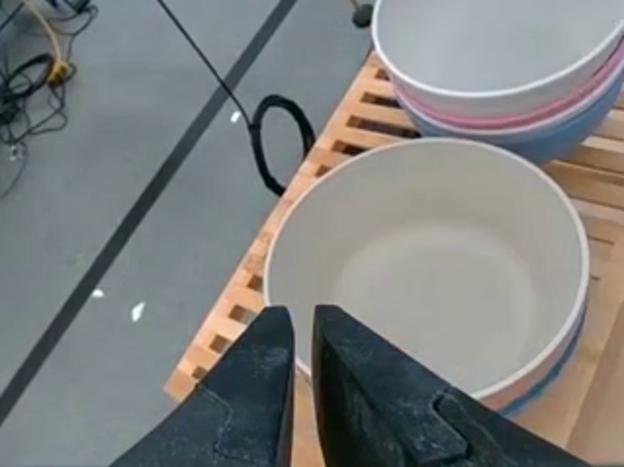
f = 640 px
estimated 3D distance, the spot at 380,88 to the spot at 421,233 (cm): 18
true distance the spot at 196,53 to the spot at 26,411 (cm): 137
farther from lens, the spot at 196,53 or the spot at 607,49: spot at 196,53
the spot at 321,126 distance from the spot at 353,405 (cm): 190
